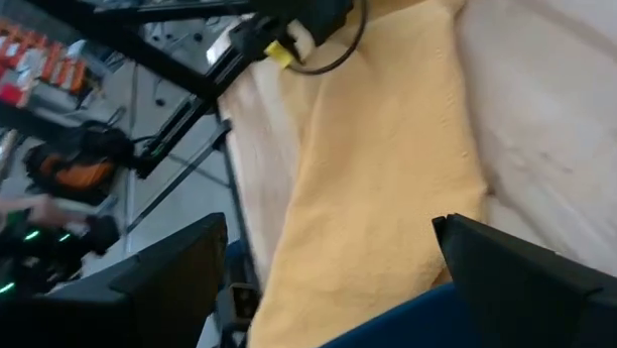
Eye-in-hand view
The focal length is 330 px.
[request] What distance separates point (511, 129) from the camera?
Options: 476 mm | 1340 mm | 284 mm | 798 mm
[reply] 284 mm
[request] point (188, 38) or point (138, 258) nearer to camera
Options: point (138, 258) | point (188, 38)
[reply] point (138, 258)
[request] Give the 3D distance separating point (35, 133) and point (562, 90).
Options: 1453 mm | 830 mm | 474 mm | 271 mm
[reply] 830 mm
